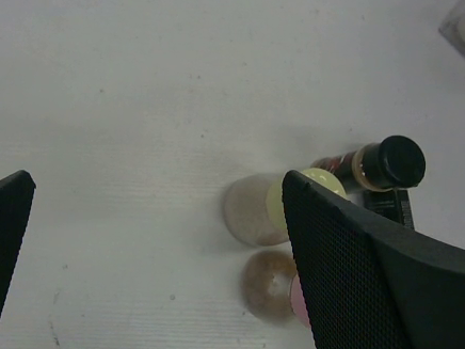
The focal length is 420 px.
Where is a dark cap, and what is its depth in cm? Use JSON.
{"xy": [395, 163], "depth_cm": 31.0}
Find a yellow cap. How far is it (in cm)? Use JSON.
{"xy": [273, 193], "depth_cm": 29.9}
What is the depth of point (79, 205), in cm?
34.8
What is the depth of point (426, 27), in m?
0.490
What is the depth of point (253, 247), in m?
0.374
